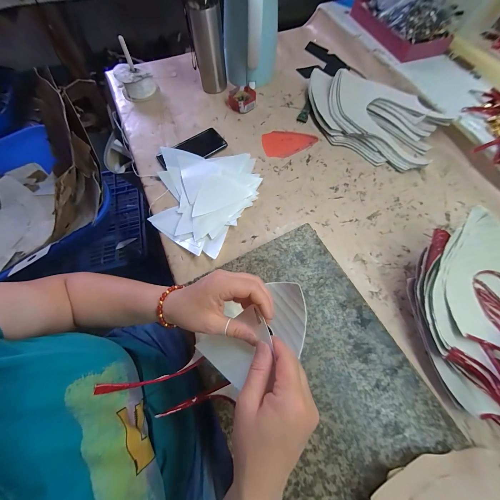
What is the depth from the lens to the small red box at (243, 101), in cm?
58.8
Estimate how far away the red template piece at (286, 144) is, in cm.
54.5
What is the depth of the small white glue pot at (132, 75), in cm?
57.4
